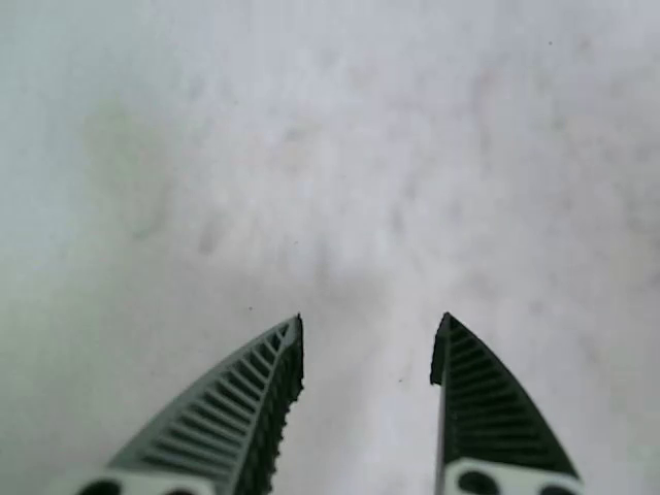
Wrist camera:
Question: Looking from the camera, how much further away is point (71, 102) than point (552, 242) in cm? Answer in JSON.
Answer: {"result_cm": 4.0}

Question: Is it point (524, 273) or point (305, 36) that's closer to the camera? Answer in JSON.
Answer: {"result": "point (524, 273)"}

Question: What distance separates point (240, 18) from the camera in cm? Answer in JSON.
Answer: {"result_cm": 18.3}

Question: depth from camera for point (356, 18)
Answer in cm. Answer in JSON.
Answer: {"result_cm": 17.4}

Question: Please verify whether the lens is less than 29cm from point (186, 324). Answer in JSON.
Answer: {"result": true}

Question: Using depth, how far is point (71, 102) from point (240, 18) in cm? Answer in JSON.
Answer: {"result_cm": 7.7}

